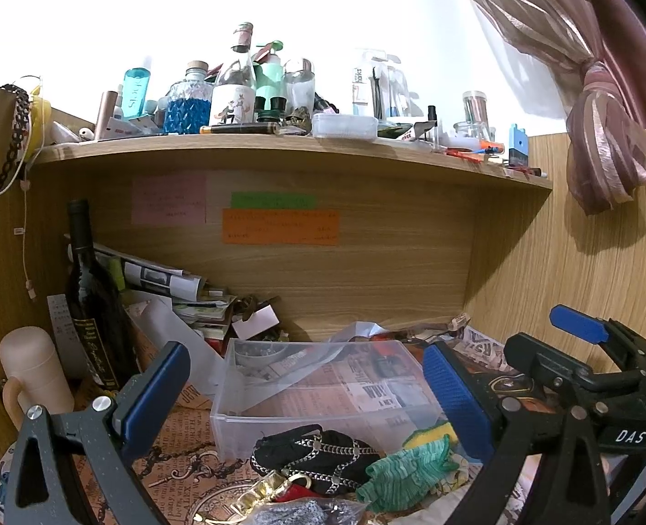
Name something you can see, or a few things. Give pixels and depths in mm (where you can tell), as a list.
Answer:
- beige mug [33,376]
- curtain [604,143]
- green knit cloth [403,472]: 184 mm
- dark wine bottle [87,298]: 225 mm
- clear plastic bin [234,431]
- shelf [288,152]: 271 mm

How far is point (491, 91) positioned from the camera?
0.468 metres

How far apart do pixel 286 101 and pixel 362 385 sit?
433 mm

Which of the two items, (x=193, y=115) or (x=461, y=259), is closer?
(x=193, y=115)

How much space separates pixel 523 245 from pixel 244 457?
541 millimetres

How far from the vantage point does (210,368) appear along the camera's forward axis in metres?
0.370

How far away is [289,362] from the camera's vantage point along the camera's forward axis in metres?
0.420

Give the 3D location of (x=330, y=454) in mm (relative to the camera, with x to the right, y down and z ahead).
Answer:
(10, 172, 209)

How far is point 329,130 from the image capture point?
24.3cm

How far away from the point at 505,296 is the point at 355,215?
339 millimetres

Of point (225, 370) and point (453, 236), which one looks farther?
point (453, 236)

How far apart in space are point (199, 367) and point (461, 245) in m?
0.562

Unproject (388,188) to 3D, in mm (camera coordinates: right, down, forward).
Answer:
(124, -138, 508)

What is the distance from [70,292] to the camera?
215 millimetres

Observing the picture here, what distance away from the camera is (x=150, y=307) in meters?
0.318

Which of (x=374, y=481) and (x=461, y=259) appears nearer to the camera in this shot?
(x=374, y=481)

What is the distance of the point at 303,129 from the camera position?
0.273 m

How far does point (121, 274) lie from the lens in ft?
1.009
